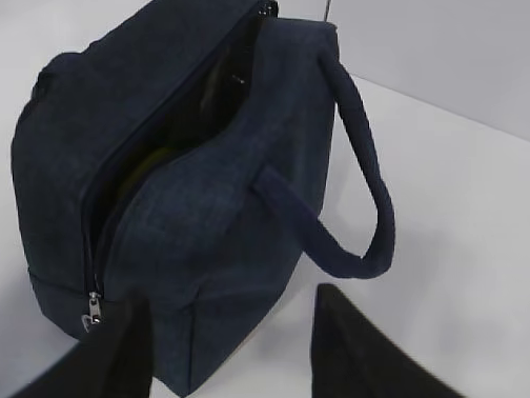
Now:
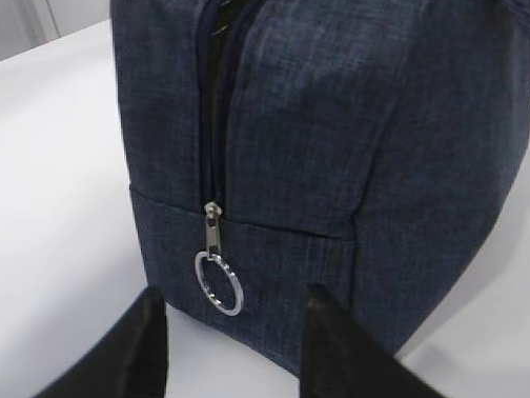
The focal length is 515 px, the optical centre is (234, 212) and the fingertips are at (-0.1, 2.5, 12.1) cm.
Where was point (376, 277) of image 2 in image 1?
[207, 330]
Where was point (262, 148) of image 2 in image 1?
[131, 274]
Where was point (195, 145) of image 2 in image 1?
[81, 261]
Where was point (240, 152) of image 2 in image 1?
[114, 276]
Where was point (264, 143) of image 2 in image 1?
[130, 276]
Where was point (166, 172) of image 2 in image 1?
[59, 271]
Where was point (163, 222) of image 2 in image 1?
[56, 296]
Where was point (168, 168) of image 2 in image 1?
[61, 269]
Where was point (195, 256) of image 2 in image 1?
[81, 316]
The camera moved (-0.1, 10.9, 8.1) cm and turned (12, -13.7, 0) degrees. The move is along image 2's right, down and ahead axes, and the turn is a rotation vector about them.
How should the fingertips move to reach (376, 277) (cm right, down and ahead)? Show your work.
Same point in image 1: (207, 330)
Lens distortion: small
Corrected for the turn = (207, 330) rotated by (-12, 13.7, 0) degrees = (334, 455)
Shift in y = 455 - 277 = 178 px
Pixels from centre = 455 - 212 = 243 px
Depth = (focal length * move down - pixels from centre * move ahead) / shift = (515 * 10.9 - 243 * 8.1) / 178 = (5613.5 - 1968.3) / 178 = 3645.2 / 178 = 20.5 cm
Right of the camera = (x - centre x) * depth / focal length = (376 - 234) * 20.5 / 515 = 5.7 cm
Down from the camera = (y - centre y) * depth / focal length = (277 - 212) * 20.5 / 515 = 2.6 cm
From the fingertips = (right, down, depth) - fingertips = (5.7, 2.6, 20.5) - (-0.1, 2.5, 12.1) = (5.8, 0.1, 8.4) cm
Between the fingers? no
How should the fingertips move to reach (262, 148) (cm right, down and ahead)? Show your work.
Same point in image 1: (131, 274)
Lens distortion: small
Corrected for the turn = (131, 274) rotated by (-12, 13.7, 0) degrees = (254, 386)
Shift in y = 386 - 148 = 238 px
Pixels from centre = 386 - 212 = 174 px
Depth = (focal length * move down - pixels from centre * move ahead) / shift = (515 * 10.9 - 174 * 8.1) / 238 = (5613.5 - 1409.4) / 238 = 4204.1 / 238 = 17.7 cm
Right of the camera = (x - centre x) * depth / focal length = (262 - 234) * 17.7 / 515 = 1.0 cm
Down from the camera = (y - centre y) * depth / focal length = (148 - 212) * 17.7 / 515 = -2.2 cm
From the fingertips = (right, down, depth) - fingertips = (1.0, -2.2, 17.7) - (-0.1, 2.5, 12.1) = (1.1, -4.7, 5.6) cm
Between the fingers? no
